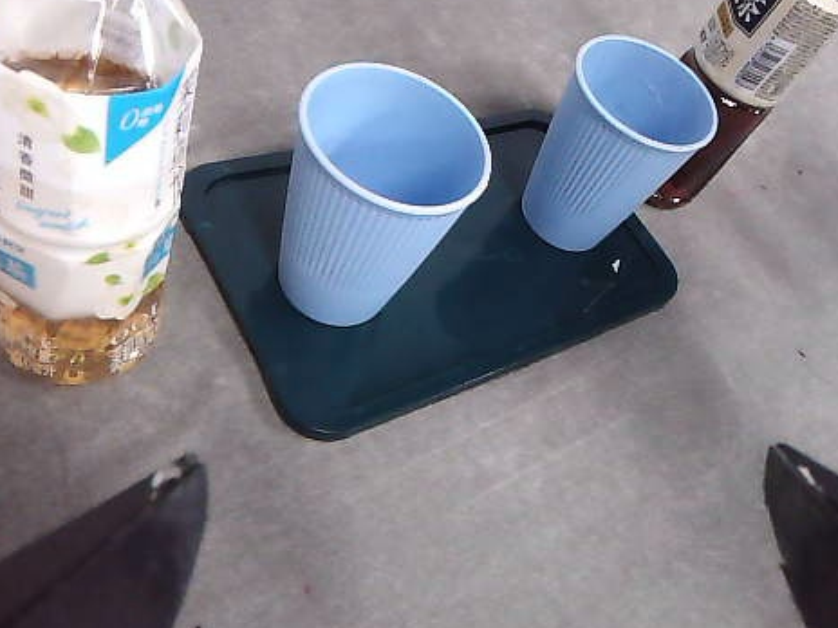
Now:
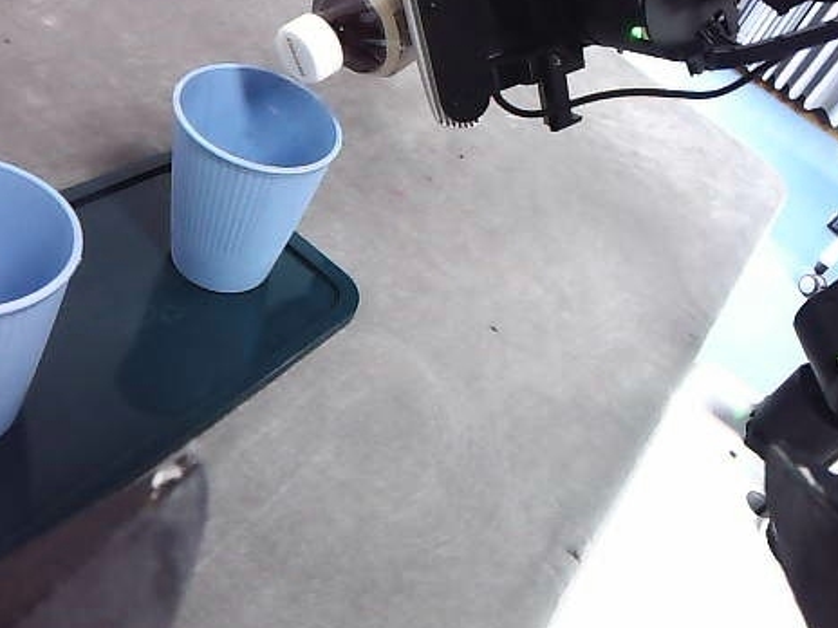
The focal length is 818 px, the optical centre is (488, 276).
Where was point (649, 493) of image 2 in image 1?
out of view
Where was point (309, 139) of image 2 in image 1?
[683, 123]
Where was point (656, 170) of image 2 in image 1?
out of view
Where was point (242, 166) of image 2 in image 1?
[624, 134]
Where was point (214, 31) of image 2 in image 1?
[590, 6]
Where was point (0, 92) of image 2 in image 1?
[410, 28]
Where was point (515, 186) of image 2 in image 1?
out of view
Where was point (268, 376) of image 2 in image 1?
[584, 335]
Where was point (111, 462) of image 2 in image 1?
[445, 370]
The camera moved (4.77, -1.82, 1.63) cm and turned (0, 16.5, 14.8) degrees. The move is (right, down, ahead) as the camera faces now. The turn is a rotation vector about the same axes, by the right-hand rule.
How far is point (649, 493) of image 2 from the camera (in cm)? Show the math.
Same point in image 1: out of view, so can't triangulate
Depth ≈ 51.1 cm
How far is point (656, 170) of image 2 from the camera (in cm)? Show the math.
Same point in image 1: out of view, so can't triangulate
Depth ≈ 81.6 cm
